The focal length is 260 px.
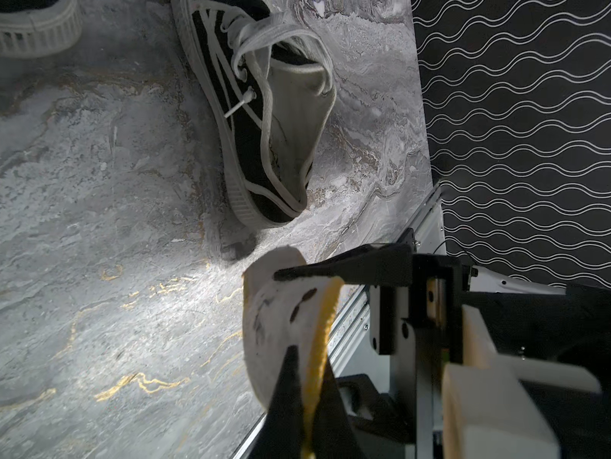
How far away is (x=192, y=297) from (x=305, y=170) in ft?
0.524

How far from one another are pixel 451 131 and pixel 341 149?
0.393 m

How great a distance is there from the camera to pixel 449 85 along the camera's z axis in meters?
0.564

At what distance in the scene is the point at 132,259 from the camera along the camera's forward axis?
8.50 inches

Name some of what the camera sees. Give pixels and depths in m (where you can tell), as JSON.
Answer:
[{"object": "white underside", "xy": [286, 314]}, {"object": "empty black-and-white shoe", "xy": [265, 119], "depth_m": 0.186}]

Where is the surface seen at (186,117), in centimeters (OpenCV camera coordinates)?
(-10.8, -9.6, 23.1)

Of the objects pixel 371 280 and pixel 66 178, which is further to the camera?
pixel 66 178

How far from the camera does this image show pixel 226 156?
24.3cm

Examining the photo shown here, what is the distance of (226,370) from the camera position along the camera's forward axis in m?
0.291

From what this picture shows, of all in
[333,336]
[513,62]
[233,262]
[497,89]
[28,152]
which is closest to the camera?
[28,152]

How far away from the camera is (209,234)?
0.850ft

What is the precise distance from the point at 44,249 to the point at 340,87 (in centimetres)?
36.2

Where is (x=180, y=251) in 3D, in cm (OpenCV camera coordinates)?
(-11.6, 1.8, 24.2)

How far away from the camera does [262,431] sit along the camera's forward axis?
0.063m

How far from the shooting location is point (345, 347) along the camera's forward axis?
0.442 meters

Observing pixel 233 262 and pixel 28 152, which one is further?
pixel 233 262

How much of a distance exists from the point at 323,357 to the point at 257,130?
0.539ft

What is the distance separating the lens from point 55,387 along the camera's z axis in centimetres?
19.4
